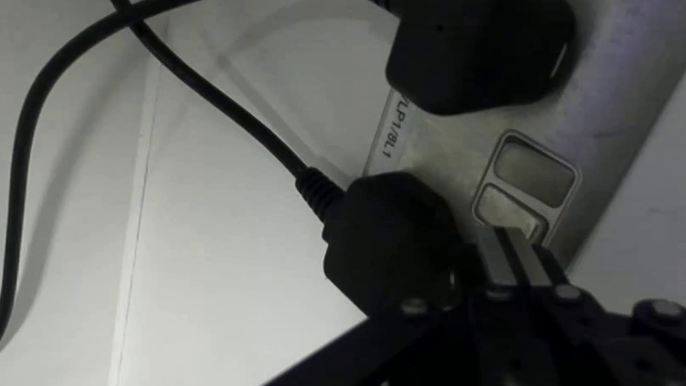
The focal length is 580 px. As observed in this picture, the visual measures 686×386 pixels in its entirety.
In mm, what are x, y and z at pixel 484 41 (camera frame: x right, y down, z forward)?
(38, -40, 153)

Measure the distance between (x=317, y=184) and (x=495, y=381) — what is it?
14.3 cm

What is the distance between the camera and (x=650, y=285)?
15.3 cm

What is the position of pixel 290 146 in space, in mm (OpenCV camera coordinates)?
(-23, -20, 256)

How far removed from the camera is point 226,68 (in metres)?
0.280

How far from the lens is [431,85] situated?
16.4cm

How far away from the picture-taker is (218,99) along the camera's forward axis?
24.9 cm

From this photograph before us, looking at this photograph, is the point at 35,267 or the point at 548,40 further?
the point at 35,267

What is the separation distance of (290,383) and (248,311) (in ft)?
0.705

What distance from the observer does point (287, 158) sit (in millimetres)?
236

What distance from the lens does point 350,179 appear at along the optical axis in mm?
232

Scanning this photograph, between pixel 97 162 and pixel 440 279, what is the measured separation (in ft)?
0.763

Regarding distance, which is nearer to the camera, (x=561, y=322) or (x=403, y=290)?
(x=561, y=322)

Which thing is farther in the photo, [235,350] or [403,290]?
[235,350]

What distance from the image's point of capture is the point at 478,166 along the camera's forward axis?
18.6cm

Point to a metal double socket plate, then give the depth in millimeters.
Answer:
(634,52), 147 millimeters

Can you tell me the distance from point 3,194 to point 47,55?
7.8 centimetres

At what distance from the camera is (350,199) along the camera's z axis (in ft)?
0.661
